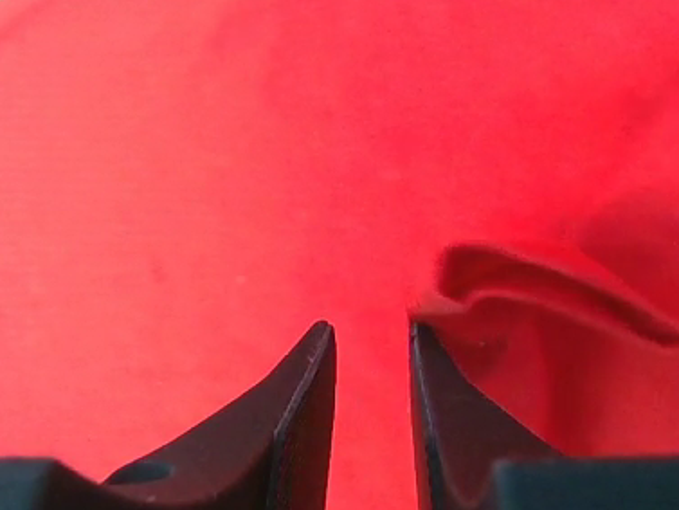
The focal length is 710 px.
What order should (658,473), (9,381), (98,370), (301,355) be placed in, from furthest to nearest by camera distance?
(9,381) → (98,370) → (301,355) → (658,473)

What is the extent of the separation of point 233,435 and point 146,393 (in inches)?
7.44

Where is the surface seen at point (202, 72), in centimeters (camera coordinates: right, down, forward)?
(-4.4, -5.9, 23.1)

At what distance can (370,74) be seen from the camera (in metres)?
0.20

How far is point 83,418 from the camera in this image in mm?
292

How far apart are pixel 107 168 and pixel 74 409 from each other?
0.333ft

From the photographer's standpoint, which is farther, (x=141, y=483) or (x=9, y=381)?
(x=9, y=381)

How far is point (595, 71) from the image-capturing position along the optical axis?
16.0cm

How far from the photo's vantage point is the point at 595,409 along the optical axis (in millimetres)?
171

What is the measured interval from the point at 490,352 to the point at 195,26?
0.14m

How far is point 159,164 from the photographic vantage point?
0.812 ft

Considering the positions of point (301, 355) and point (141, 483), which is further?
point (301, 355)

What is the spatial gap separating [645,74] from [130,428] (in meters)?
0.22

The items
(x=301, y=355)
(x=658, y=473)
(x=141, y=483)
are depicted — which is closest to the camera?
(x=658, y=473)

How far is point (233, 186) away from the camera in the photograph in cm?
23.0

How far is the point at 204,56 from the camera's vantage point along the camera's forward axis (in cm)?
22.9

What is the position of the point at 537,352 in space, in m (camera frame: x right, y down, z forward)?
(0.050, 0.025, 0.176)

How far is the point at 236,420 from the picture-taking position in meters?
0.10

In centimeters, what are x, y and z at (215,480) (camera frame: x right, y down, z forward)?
(-1.2, 2.3, 7.2)

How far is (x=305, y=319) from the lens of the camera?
0.724 feet

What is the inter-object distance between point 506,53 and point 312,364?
97mm

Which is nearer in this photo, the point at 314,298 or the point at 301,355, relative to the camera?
the point at 301,355

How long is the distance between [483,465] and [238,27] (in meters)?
0.18
